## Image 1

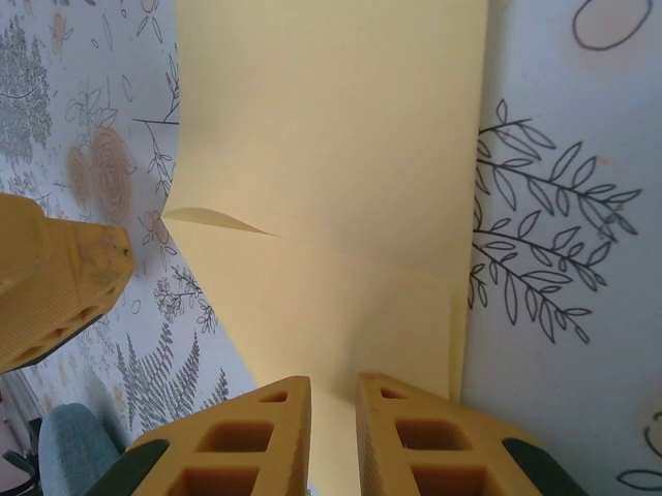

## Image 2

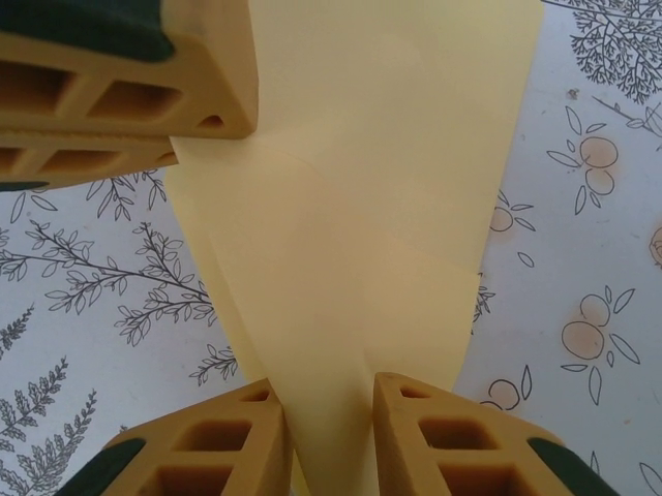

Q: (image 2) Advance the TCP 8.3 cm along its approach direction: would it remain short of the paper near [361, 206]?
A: Nope
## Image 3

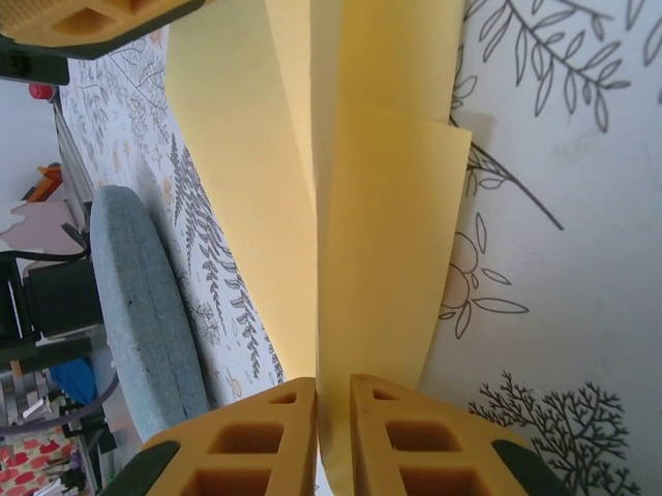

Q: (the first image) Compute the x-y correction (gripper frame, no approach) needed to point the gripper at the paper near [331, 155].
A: 0.1 cm left, 5.1 cm up
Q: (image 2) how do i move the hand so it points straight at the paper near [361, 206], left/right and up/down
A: 0.8 cm right, 3.0 cm up
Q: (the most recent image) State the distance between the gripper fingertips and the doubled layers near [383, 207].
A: 4.5 cm
